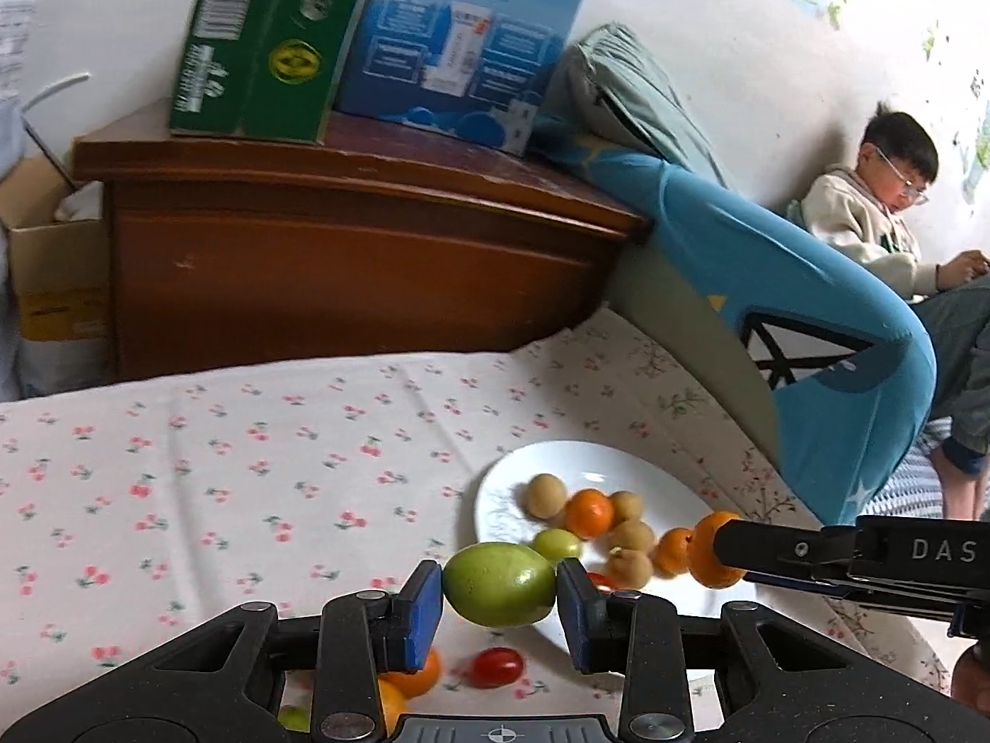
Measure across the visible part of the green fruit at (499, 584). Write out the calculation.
Physical span ≈ 2.4 cm
Edge pixels: (499, 542), (499, 627)
Span in the image = 627 - 542 = 85 px
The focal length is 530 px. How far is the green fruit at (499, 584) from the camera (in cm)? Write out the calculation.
Distance = focal length × physical span / span in the image = 530 × 2.4 / 85 = 15.0 cm
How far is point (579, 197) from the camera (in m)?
0.417
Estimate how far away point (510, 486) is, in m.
0.347
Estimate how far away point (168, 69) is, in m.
0.473
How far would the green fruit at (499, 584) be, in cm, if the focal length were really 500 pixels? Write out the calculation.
Distance = focal length × physical span / span in the image = 500 × 2.4 / 85 = 14.1 cm
